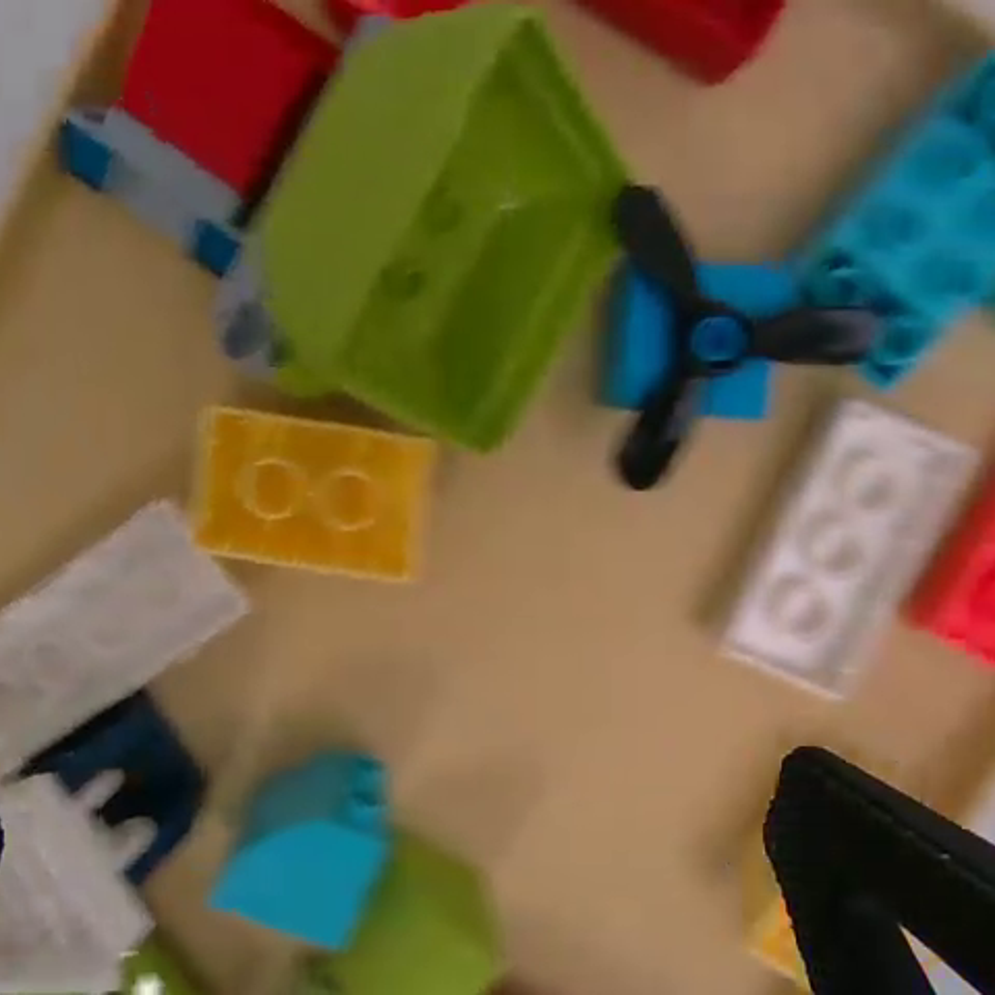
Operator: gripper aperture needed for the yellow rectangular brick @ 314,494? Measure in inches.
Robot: 1.3in
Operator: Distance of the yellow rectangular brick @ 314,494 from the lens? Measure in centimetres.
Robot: 17.7cm
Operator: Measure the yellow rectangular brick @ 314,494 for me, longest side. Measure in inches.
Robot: 2.0in
